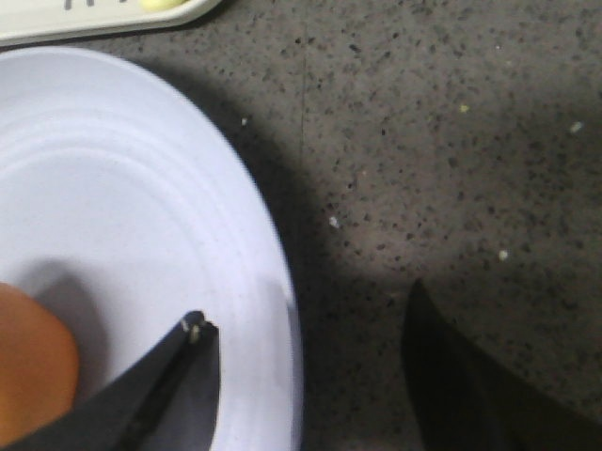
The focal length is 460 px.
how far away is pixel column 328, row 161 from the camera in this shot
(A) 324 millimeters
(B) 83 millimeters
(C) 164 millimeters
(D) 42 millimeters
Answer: (C)
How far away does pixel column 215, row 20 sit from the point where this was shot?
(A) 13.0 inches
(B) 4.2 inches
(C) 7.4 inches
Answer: (C)
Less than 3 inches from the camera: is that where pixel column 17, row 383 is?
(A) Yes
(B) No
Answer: (B)
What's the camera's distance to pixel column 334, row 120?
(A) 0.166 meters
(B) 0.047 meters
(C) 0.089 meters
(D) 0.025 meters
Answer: (A)
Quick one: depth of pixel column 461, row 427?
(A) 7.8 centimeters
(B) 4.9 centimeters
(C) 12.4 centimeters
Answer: (A)
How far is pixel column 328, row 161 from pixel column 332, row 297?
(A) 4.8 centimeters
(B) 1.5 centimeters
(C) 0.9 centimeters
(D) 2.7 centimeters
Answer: (A)
